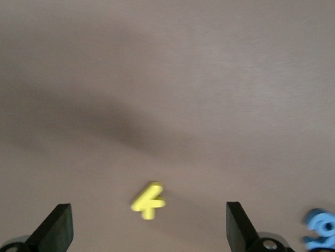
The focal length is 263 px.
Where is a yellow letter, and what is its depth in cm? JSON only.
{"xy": [148, 200], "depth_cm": 24.9}
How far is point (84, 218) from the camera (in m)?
0.259
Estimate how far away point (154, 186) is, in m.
0.249
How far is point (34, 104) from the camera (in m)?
0.232
